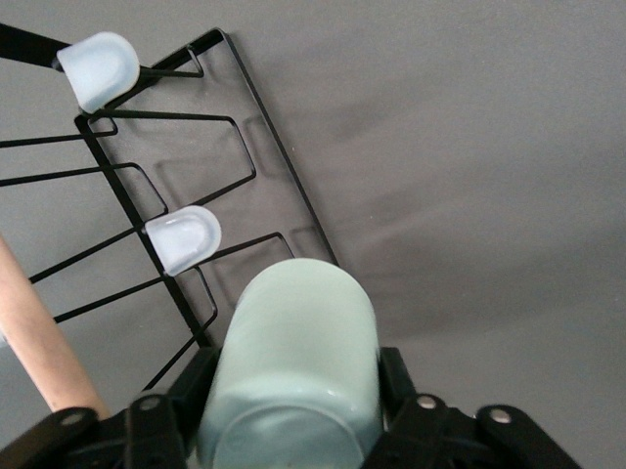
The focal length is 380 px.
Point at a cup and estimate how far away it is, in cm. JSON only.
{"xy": [298, 371], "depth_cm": 12.1}
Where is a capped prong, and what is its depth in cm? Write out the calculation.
Location: (183, 239)
Endpoints: (155, 251), (218, 221)
Span in the image = √((218 - 155)² + (251 - 221)²) = 70 px
Physical span ≈ 2.5 cm
Distance = focal length · physical span / span in the image = 380 · 2.5 / 70 = 13.6 cm
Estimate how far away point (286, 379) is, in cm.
11.9
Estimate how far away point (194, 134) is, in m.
0.278
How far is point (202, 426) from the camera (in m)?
0.119
